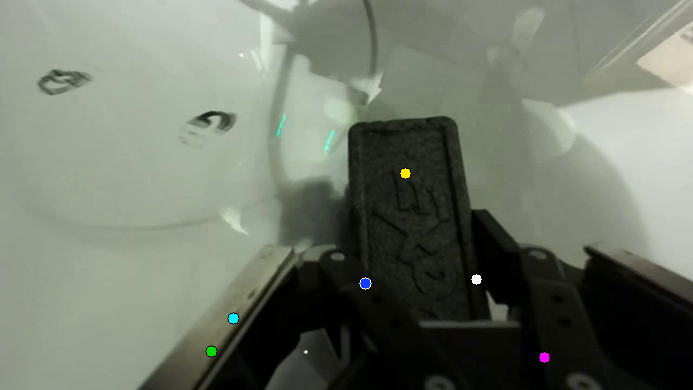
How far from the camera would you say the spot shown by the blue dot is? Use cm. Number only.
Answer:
10.3
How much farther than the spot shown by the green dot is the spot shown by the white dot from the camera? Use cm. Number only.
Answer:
5.6
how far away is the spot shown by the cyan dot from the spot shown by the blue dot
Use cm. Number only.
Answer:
3.4
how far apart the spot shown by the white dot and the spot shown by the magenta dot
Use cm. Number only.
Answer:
6.5
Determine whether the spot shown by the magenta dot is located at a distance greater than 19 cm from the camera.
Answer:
No.
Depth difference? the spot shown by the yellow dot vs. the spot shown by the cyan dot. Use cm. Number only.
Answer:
6.6
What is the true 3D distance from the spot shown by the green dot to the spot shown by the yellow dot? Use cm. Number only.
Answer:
10.1
